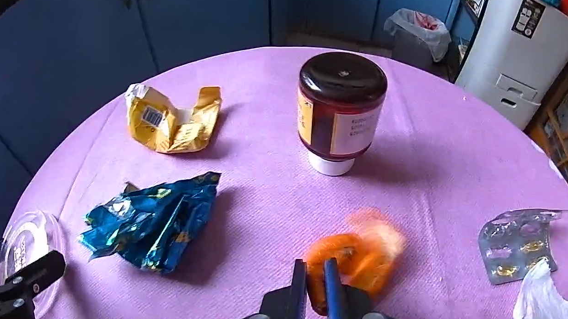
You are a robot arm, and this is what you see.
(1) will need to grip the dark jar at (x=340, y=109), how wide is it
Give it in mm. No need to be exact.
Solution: 41 millimetres
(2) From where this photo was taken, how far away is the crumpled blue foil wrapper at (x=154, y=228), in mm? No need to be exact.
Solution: 123 millimetres
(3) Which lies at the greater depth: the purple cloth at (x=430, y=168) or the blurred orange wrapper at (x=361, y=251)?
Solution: The purple cloth
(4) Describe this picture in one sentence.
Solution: A round table with a purple cover holds crumpled wrappers, a dark bottle, a used blister pack and a blurry orange item by a gripper.
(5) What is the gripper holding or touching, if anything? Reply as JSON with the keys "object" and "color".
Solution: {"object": "blurry crumpled item", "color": "orange"}
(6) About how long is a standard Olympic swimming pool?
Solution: An Olympic swimming pool is 50 metres long.
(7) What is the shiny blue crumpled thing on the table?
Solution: A crumpled foil wrapper
